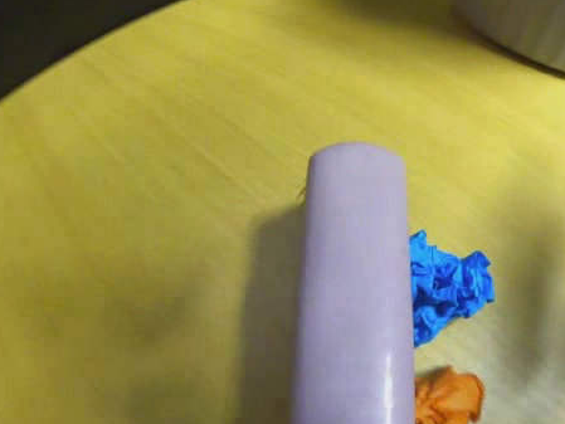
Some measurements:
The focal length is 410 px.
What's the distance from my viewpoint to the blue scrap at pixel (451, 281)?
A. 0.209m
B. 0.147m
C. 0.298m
B.
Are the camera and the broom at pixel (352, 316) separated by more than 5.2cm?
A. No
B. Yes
B.
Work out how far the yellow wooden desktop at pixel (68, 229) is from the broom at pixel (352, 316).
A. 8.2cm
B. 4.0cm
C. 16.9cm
C.
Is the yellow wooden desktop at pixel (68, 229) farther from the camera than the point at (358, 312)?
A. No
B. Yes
B.
